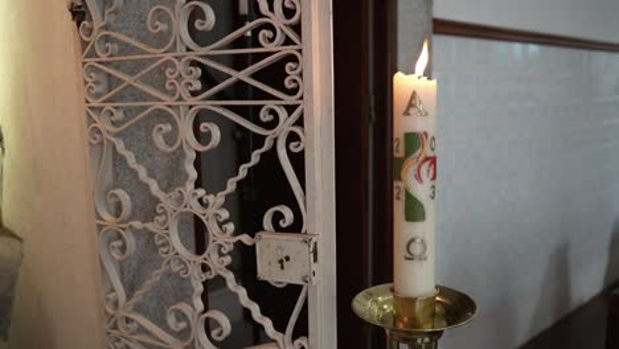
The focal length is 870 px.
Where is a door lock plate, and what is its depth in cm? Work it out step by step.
Position in the image: (286, 257)
Edges: (255, 250), (316, 263)
Span in the image = √((316 - 255)² + (263 - 250)²) = 62 px
Actual span ≈ 13.0 cm
Distance from the camera = focal length · actual span / span in the image = 870 · 13.0 / 62 = 182.4 cm
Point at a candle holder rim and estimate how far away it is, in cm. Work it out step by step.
Position in the image: (384, 310)
Edges: (352, 307), (476, 312)
Span in the image = √((476 - 352)² + (312 - 307)²) = 124 px
Actual span ≈ 19.8 cm
Distance from the camera = focal length · actual span / span in the image = 870 · 19.8 / 124 = 138.9 cm
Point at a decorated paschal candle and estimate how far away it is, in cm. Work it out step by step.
Position in the image: (414, 179)
Edges: (414, 295), (425, 44)
Span in the image = √((425 - 414)² + (295 - 44)²) = 251 px
Actual span ≈ 37.5 cm
Distance from the camera = focal length · actual span / span in the image = 870 · 37.5 / 251 = 130.0 cm
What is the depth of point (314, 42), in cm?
172.4
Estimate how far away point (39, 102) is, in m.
2.26
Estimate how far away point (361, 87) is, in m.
2.04
